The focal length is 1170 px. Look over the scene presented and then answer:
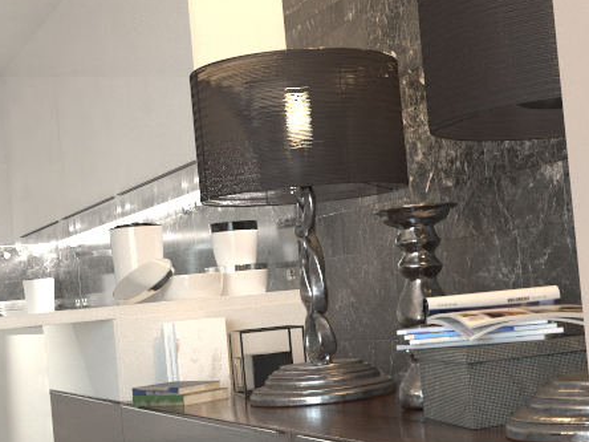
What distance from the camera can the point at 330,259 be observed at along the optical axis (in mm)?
3973

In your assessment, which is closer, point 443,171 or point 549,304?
point 549,304

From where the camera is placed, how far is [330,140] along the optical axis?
3055 mm

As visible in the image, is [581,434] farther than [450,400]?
No

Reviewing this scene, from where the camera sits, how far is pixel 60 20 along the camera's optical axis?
19.2 feet

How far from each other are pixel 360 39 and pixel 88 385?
5.30 feet

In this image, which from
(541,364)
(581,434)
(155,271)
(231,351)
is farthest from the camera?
(155,271)

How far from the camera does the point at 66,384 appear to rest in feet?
15.1

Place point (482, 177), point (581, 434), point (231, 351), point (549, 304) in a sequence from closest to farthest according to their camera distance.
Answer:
1. point (581, 434)
2. point (549, 304)
3. point (482, 177)
4. point (231, 351)

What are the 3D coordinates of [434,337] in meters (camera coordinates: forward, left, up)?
(2.43, -0.29, -0.24)

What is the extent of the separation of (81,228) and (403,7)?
12.3ft

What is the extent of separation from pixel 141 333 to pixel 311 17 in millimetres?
1210

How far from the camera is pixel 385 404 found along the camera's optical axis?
2.93m

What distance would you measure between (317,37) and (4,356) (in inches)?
108

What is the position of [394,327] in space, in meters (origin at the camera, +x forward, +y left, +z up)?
(3.57, -0.31, -0.33)

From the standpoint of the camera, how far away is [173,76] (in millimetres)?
4291

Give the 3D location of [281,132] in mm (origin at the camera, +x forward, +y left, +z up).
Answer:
(3052, 30, 230)

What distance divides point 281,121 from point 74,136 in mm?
2880

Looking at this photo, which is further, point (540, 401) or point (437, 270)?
point (437, 270)

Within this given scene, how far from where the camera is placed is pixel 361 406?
292 centimetres

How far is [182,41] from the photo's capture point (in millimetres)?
4173

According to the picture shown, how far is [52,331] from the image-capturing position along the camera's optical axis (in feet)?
15.7

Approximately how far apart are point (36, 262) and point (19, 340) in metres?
2.38
